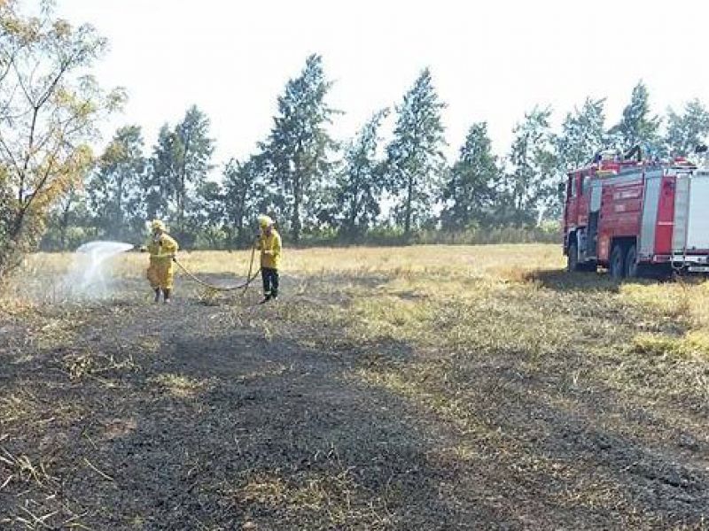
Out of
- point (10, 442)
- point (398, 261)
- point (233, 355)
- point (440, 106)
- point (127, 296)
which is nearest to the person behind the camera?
point (10, 442)

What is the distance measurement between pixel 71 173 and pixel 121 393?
10.9 m

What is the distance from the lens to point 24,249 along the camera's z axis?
16.4 meters

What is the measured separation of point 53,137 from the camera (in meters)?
16.4

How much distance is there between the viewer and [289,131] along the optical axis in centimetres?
5702

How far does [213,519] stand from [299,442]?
1349 mm

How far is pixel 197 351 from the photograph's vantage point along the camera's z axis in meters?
8.96

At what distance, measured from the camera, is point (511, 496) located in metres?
4.41

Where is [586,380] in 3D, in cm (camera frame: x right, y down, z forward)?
(230, 114, 761)

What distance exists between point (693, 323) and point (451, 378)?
4968 millimetres

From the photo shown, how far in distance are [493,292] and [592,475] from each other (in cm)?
1129

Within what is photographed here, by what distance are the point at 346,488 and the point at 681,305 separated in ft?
30.1

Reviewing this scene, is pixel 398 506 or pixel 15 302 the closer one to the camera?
pixel 398 506

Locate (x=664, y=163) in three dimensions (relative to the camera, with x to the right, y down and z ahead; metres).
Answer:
(7.30, -2.41, 18.06)

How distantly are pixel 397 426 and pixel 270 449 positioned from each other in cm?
107

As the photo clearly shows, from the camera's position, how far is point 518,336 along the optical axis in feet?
32.9

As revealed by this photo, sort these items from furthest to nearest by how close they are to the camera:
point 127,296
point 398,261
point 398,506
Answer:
point 398,261, point 127,296, point 398,506

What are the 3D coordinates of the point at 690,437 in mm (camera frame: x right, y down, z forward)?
(2484, 1274, 5666)

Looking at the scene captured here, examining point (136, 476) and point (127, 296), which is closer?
point (136, 476)

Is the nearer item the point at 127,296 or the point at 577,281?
the point at 127,296

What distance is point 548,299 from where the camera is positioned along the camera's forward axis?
14.5 metres

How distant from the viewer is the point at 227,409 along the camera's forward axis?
634 cm

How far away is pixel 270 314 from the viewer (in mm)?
12471
